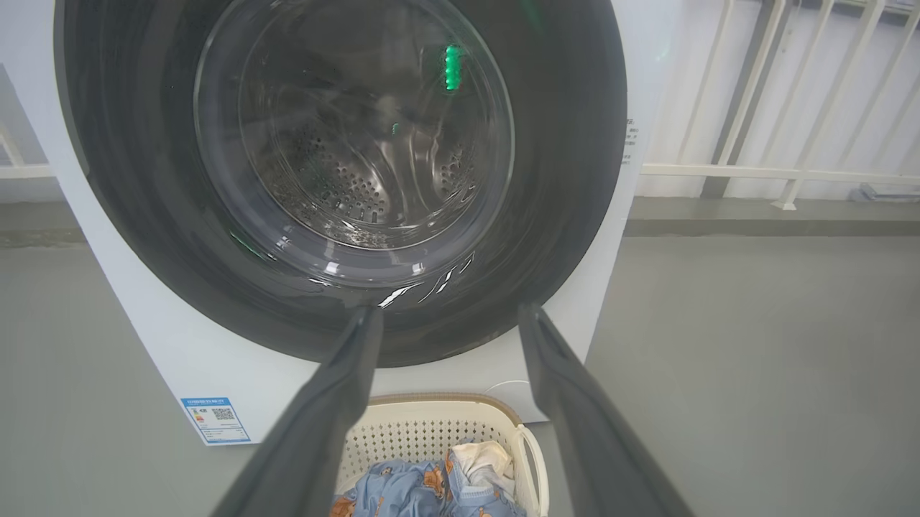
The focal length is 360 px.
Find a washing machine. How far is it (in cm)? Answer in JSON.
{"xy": [429, 203], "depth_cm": 41.0}
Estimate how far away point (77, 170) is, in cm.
30.4
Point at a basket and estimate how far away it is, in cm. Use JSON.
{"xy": [410, 426], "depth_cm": 49.2}
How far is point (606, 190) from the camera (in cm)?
31.5
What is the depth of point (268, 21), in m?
0.285
